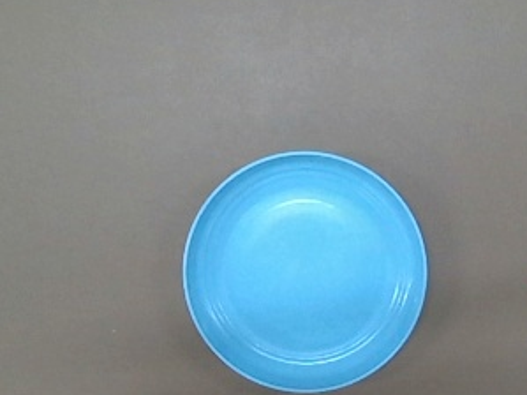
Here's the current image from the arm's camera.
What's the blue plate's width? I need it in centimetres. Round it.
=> 20
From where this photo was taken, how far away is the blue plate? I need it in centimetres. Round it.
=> 57
